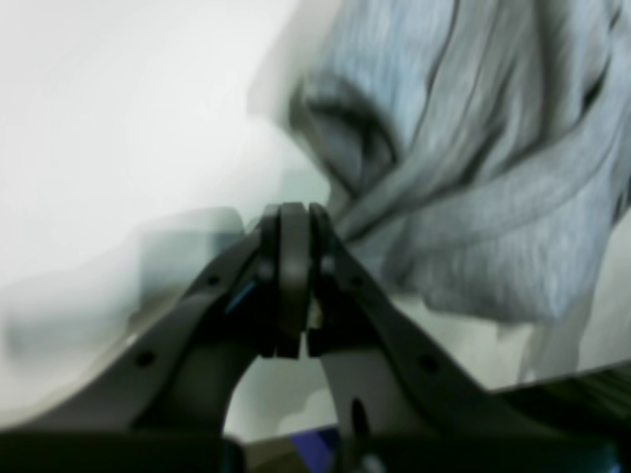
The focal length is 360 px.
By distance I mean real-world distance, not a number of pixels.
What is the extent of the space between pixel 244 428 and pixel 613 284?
11.72 inches

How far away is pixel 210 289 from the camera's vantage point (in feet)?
0.27

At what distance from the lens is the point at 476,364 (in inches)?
9.12

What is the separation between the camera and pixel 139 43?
106 millimetres

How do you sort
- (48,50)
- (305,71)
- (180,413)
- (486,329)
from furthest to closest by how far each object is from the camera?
1. (486,329)
2. (305,71)
3. (48,50)
4. (180,413)

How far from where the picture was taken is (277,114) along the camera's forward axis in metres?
0.13

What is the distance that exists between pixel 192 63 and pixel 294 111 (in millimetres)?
38

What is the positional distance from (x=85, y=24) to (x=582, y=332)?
357mm

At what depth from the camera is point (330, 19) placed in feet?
0.43

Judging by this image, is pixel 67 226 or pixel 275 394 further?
pixel 275 394

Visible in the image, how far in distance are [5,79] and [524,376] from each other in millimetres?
325

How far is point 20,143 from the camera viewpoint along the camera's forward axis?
0.10 m

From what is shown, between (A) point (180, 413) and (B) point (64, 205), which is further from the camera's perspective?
(B) point (64, 205)

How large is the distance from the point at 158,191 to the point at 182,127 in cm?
2.3

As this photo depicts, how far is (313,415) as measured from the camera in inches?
6.98

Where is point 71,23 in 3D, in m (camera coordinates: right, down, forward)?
(-0.069, -0.060, 0.096)

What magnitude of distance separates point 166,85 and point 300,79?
1.85 inches

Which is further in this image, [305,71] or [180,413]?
[305,71]

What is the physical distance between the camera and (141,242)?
0.12 metres

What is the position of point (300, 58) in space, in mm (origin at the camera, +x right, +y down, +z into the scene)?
(-6, -64, 129)

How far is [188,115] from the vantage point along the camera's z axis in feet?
0.39

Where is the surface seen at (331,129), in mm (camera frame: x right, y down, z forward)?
(6, -39, 132)

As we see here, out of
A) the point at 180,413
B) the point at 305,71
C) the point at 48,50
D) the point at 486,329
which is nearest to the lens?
the point at 180,413
